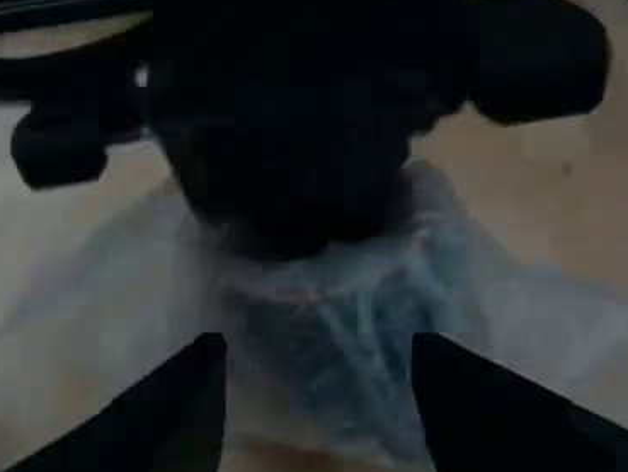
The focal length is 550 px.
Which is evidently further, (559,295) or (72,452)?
(559,295)

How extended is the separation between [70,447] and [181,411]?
1.4cm

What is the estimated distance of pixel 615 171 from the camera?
0.348 metres

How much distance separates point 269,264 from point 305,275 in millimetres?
13

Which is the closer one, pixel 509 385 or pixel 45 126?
pixel 509 385

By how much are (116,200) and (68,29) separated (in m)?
0.253

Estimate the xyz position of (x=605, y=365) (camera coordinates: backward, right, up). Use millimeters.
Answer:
(-272, 138, -62)

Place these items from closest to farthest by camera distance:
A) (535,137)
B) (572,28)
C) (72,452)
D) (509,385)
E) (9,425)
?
(72,452) → (509,385) → (572,28) → (9,425) → (535,137)

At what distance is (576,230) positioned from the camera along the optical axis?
1.059ft

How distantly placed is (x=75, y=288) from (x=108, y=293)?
2.2cm

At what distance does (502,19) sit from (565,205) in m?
0.198

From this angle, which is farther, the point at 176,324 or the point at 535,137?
the point at 535,137

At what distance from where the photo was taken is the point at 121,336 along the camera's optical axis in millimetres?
303

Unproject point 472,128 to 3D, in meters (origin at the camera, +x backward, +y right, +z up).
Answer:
(-0.382, 0.104, 0.071)

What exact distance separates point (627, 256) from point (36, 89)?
29.7cm

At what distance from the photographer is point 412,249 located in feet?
0.591

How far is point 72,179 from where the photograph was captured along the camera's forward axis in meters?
0.178

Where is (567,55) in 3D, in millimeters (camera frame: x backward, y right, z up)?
(-161, 70, 50)

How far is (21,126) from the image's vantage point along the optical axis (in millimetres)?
174

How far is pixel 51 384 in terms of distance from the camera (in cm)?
28.7

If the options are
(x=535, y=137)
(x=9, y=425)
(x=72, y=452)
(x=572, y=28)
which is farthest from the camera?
(x=535, y=137)

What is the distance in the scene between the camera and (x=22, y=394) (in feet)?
0.933

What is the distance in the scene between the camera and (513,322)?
0.288m
